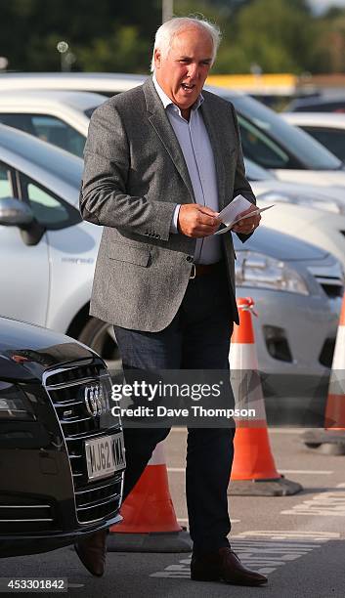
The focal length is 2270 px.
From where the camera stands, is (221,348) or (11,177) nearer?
(221,348)

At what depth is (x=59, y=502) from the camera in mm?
6897

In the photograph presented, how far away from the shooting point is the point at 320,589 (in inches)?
304

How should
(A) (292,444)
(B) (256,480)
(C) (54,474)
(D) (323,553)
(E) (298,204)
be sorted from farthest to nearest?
(E) (298,204)
(A) (292,444)
(B) (256,480)
(D) (323,553)
(C) (54,474)

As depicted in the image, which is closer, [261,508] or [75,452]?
[75,452]

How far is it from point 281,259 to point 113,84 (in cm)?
539

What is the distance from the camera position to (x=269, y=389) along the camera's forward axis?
12593 mm

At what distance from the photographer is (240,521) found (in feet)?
31.6

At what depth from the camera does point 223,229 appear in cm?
762

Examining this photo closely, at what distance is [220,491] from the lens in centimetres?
791

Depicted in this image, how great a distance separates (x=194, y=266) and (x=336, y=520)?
2213mm

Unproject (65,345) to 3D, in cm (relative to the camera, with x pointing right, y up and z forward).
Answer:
(-35, -15, 741)

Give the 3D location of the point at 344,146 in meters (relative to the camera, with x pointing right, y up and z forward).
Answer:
(1.73, 1.54, 22.83)

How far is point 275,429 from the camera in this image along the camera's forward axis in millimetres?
13254

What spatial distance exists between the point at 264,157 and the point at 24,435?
11.5 meters

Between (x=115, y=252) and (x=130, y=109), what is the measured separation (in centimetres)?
50

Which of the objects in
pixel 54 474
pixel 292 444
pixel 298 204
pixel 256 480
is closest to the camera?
pixel 54 474

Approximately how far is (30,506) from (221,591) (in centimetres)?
118

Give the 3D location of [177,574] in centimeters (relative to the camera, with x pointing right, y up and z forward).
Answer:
(2, -98, 812)

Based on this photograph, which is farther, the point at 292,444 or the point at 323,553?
the point at 292,444

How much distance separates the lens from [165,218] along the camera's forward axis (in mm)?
7531

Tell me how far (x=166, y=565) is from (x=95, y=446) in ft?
4.07

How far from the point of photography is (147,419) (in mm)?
7834
